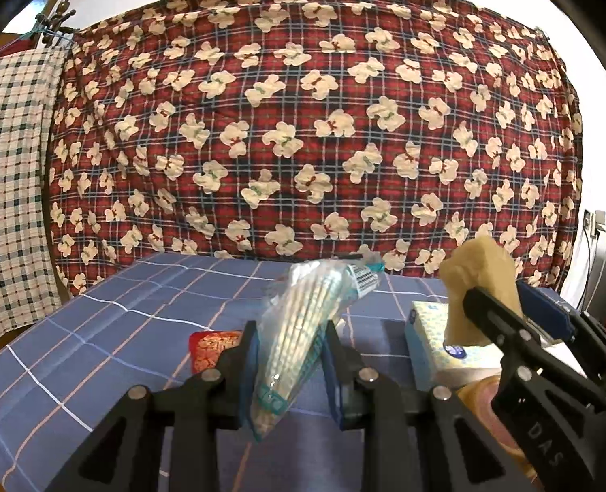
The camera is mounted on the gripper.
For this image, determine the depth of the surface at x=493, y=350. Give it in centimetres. around 17.7 cm
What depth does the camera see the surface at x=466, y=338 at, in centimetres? around 11.7 cm
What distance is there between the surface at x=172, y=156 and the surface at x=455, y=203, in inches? around 24.6 in
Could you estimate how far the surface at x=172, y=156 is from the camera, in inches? around 18.1 in
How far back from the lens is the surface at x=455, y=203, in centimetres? around 46.9 cm
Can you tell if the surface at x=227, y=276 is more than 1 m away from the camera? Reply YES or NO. NO
